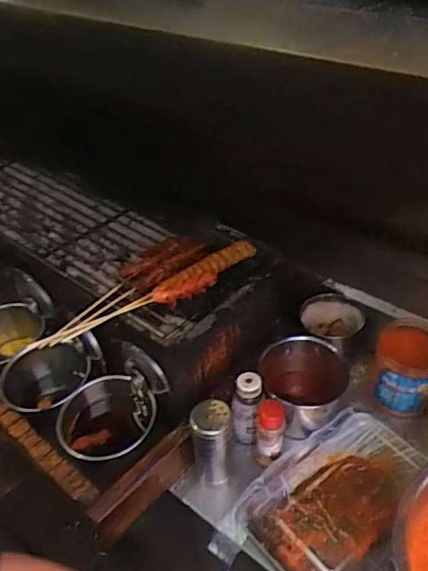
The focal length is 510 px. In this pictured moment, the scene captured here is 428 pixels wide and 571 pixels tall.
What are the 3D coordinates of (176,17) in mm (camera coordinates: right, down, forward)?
(-35, -249, 476)

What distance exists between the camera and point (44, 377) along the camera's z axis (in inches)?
38.49

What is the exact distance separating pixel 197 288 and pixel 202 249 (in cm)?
9.2

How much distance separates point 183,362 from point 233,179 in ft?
1.14

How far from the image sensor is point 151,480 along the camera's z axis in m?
0.78

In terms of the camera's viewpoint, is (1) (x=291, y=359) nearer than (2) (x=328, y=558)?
No

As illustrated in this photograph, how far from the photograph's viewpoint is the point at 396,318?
0.95m

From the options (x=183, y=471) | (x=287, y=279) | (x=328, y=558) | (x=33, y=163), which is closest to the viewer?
(x=328, y=558)

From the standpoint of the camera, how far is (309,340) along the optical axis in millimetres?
924

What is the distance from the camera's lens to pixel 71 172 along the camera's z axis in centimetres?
114.7

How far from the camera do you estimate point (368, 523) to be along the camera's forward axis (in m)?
0.76

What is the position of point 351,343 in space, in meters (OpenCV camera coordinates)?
(0.310, 0.132, 1.139)

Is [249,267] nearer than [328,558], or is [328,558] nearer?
[328,558]

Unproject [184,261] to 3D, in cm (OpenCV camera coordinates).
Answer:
(-4.8, -3.9, 82.9)

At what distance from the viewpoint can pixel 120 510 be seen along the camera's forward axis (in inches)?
29.08

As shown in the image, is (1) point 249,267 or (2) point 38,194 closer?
(1) point 249,267

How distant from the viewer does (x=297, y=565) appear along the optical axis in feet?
2.36

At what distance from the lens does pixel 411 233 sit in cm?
83.9

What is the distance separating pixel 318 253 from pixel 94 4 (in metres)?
0.61

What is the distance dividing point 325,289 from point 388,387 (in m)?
0.24

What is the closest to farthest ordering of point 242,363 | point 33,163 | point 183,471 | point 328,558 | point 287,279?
1. point 328,558
2. point 183,471
3. point 242,363
4. point 287,279
5. point 33,163

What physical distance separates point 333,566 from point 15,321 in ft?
2.53

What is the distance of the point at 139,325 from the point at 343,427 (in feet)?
1.33
